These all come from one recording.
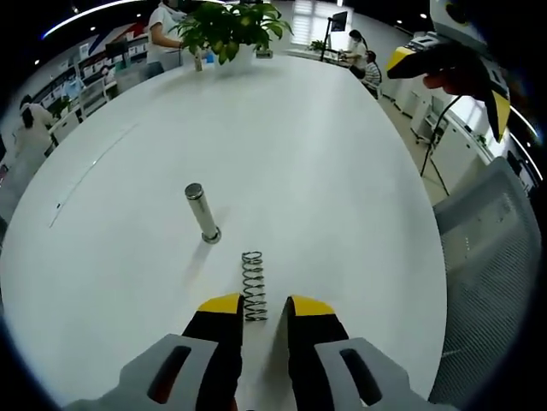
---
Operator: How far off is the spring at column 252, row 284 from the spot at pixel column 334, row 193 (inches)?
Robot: 4.9 in
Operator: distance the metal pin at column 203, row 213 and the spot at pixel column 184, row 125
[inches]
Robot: 9.2 in
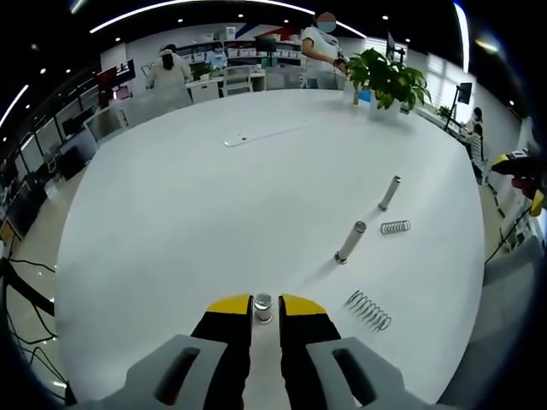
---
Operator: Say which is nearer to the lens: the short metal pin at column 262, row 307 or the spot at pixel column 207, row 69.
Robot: the short metal pin at column 262, row 307
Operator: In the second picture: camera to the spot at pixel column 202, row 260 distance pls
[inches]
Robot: 7.4 in
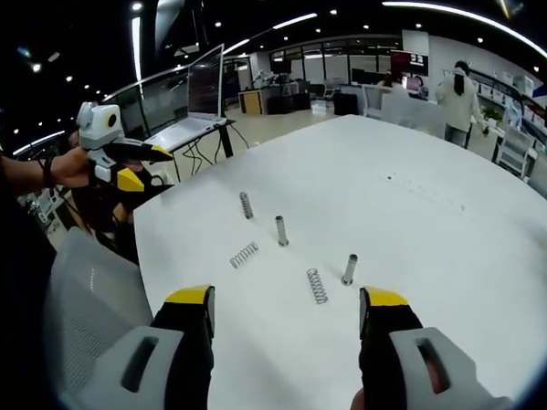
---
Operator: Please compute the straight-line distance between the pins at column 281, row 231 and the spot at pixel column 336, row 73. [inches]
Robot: 243.2 in
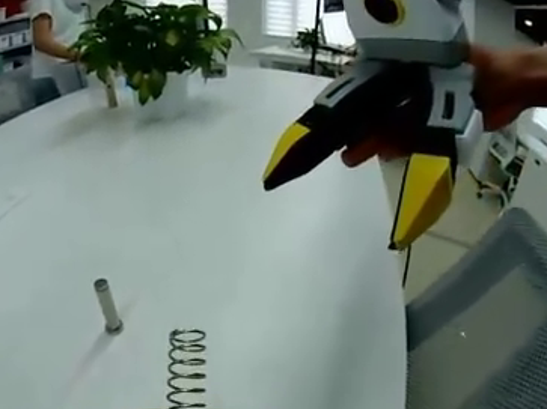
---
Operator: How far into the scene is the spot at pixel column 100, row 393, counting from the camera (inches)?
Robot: 7.3 in
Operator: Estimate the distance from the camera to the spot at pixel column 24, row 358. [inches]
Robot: 7.4 in
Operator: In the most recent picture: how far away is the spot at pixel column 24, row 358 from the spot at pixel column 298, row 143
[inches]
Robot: 11.2 in
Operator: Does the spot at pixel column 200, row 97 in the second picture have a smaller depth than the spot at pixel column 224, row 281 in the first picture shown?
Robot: no
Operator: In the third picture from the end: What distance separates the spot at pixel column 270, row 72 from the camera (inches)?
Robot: 80.1 in
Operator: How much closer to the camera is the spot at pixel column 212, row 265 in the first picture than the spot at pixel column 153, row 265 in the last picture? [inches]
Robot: 7.2 in
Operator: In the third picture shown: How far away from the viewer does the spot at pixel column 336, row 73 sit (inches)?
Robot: 182.0 in
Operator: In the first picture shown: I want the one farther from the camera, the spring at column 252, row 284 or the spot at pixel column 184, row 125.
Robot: the spot at pixel column 184, row 125
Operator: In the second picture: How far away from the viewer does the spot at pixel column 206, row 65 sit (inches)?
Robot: 91.1 in
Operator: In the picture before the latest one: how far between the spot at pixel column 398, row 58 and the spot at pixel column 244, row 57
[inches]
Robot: 191.6 in
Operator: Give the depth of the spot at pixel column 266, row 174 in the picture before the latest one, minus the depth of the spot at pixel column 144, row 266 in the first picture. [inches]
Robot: 15.9 in
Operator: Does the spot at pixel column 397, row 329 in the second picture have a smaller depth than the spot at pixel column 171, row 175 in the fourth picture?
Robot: yes
